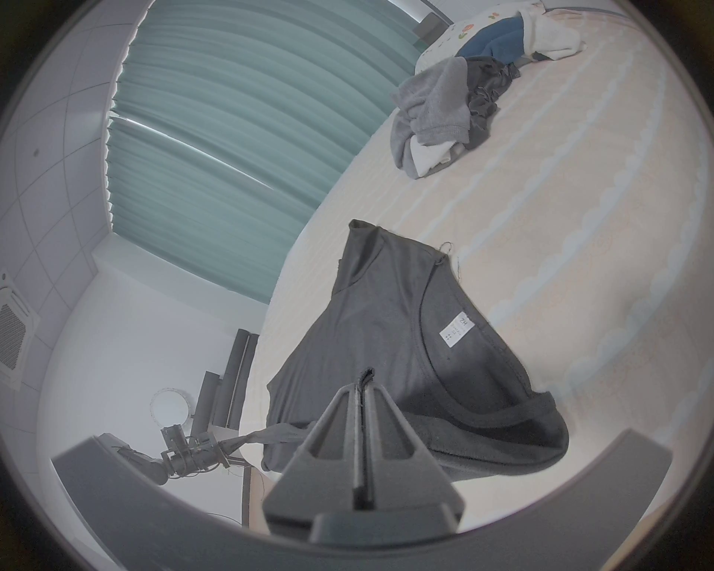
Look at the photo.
**Let me know the depth of point (406, 139). (in centimeters)**
32.8

**Give me the depth of point (383, 207). (in centimeters)**
40.5

**Which has the larger depth value, point (195, 332) or point (464, 125)?**
point (195, 332)

**Is point (218, 191) at a shallower depth than point (383, 167)?**
no

